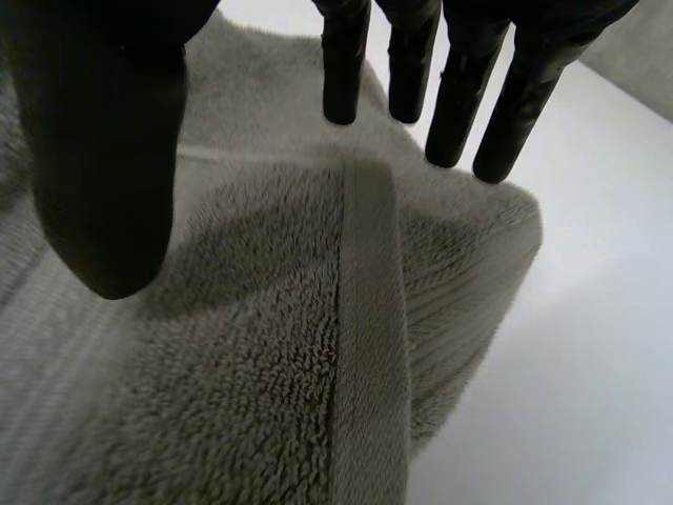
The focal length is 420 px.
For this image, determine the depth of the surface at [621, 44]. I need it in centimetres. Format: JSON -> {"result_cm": 51.8}
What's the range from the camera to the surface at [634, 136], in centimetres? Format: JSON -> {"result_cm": 44.0}
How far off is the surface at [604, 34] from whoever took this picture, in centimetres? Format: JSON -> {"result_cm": 53.0}
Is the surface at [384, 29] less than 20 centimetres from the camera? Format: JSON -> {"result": false}
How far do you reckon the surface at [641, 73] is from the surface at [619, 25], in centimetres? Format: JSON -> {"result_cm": 6.6}
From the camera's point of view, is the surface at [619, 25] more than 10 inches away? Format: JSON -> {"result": true}
